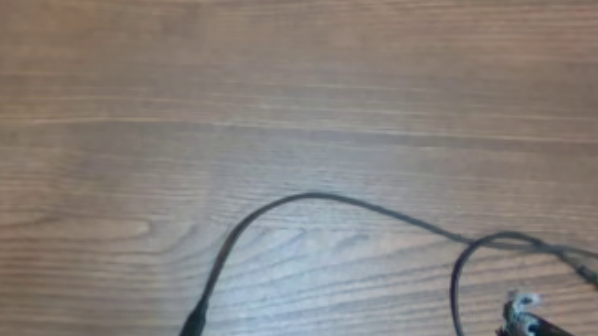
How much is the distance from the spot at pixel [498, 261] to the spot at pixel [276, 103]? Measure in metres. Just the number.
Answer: 0.237
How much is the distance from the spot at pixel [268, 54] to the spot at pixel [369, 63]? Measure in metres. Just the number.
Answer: 0.097
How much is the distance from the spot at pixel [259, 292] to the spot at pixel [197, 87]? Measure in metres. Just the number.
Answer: 0.187
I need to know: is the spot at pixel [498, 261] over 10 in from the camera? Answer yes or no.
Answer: Yes.
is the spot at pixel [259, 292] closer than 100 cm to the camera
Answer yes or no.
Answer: Yes.
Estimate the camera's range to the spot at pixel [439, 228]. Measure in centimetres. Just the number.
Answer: 54.9
